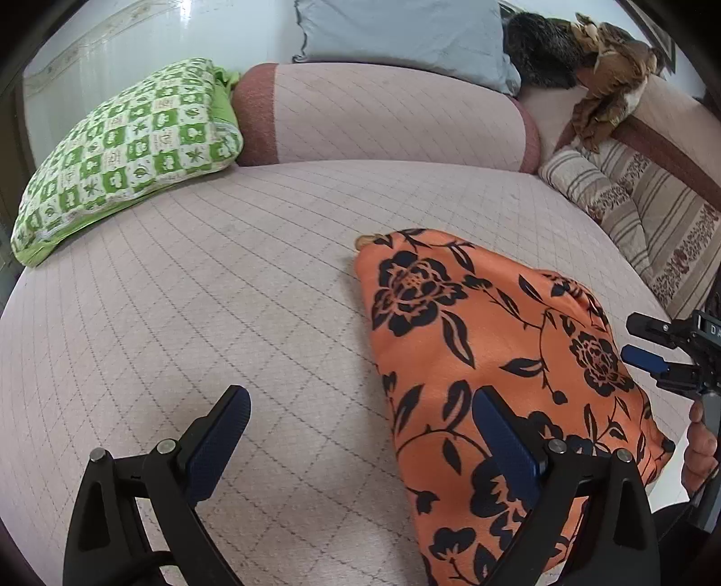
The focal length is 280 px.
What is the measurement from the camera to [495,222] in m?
0.376

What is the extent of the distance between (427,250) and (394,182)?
0.264 meters

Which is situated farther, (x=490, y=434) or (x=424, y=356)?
(x=424, y=356)

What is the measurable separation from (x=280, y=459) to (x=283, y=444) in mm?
11

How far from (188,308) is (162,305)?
0.033 metres

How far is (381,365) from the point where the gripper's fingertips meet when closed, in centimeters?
5.5

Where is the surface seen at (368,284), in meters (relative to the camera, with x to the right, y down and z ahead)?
(0.008, -0.020, 0.224)

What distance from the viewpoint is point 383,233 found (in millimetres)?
322

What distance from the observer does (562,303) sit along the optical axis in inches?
7.89

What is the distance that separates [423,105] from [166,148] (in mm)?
512

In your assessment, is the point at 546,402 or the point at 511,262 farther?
the point at 511,262

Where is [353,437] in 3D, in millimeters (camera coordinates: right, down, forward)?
(-4, 86, 173)

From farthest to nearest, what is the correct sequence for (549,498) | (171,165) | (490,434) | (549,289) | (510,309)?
(171,165), (549,289), (510,309), (490,434), (549,498)

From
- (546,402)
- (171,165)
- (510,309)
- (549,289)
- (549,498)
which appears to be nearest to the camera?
(549,498)

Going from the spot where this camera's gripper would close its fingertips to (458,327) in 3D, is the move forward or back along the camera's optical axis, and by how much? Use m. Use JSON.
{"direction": "forward", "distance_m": 0.029}

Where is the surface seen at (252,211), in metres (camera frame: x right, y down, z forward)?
(-0.143, -0.131, 0.334)

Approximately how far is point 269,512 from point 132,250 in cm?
35.0

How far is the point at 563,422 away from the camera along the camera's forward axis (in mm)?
117

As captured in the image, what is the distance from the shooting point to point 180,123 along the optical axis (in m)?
0.291

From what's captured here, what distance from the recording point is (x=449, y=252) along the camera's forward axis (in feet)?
0.712

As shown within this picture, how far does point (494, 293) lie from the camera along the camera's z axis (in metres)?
0.183

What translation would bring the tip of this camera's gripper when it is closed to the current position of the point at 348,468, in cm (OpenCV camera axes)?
(-0.7, 6.8, 2.7)

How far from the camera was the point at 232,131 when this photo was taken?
1.230 ft

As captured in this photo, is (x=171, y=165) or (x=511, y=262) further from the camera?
(x=171, y=165)

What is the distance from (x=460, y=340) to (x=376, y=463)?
0.315ft

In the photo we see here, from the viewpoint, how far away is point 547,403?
0.128 metres

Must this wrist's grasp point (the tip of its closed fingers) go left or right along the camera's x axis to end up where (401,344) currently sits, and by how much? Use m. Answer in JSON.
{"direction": "right", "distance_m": 0.027}
